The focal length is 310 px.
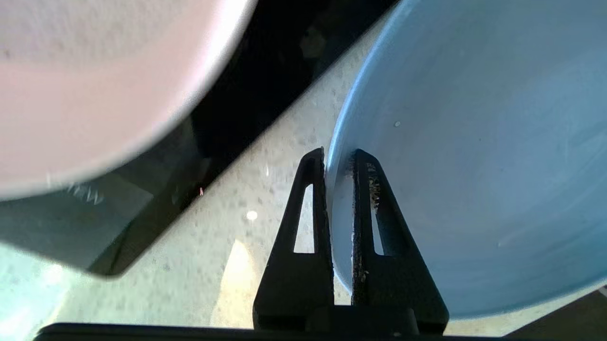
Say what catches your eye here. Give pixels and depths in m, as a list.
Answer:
- pale pink bowl [94,80]: 0.109 m

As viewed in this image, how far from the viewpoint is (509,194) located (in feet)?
0.58

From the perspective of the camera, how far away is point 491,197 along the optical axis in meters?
0.18

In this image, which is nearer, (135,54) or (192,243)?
(135,54)

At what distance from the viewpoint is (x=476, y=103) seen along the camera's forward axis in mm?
144

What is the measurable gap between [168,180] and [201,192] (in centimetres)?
1.5

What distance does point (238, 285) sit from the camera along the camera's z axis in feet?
0.60

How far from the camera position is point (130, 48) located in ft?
0.35

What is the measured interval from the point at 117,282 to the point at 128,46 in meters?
0.13

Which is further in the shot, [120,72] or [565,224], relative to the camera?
[565,224]

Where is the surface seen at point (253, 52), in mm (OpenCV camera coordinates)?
(-18, -45, 113)

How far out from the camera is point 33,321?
6.77 inches

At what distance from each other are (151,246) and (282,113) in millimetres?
98

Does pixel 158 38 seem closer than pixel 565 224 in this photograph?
Yes

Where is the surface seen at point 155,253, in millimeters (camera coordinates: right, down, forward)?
(-77, 41, 159)

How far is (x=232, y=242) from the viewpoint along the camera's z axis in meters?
0.16

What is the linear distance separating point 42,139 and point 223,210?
0.07 metres

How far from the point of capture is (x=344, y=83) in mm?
125
